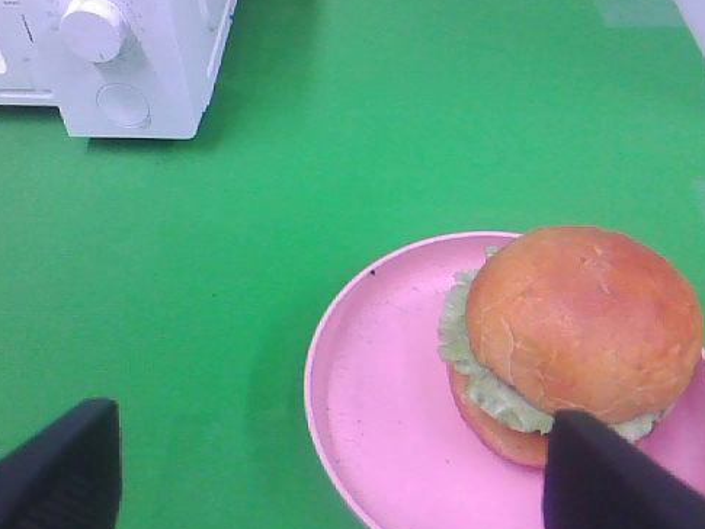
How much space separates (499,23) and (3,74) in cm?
38.6

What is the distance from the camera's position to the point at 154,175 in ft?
1.674

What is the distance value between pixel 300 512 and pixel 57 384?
15.6 centimetres

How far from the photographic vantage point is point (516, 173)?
49.6cm

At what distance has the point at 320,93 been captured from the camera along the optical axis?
56.4cm

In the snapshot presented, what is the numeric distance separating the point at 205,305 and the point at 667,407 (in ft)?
0.829

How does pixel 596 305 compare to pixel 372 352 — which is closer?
pixel 596 305

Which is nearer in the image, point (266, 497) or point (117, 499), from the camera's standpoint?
point (117, 499)

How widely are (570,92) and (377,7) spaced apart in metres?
0.192

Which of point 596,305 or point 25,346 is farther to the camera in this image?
point 25,346

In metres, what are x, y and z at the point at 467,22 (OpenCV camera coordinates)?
(0.097, -0.205, 0.619)

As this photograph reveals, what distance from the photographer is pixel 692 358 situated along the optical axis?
309 millimetres

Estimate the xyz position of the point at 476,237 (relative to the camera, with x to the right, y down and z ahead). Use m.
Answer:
(0.070, -0.015, 0.415)

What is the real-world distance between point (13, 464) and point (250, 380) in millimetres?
302

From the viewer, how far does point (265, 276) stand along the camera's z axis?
1.456ft

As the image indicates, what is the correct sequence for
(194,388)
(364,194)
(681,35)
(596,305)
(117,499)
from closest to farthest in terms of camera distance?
1. (117,499)
2. (596,305)
3. (194,388)
4. (364,194)
5. (681,35)

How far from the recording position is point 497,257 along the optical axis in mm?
340

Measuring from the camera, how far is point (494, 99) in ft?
1.806

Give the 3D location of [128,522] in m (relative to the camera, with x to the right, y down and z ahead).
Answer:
(-0.034, 0.040, 0.112)

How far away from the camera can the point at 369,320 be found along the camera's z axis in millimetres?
407

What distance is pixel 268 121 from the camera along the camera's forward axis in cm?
54.4

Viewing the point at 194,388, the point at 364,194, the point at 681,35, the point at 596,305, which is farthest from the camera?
the point at 681,35

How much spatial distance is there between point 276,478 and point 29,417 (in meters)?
0.139
